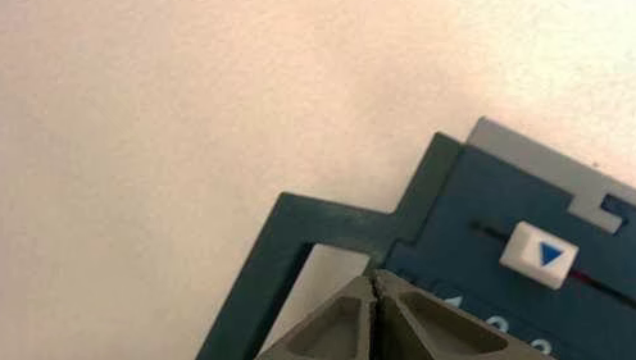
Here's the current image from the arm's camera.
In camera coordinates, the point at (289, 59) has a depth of 11.0 inches.
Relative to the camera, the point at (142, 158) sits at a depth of 11.4 inches.
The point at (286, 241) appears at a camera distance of 7.2 inches.
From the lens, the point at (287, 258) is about 7.2 inches away.
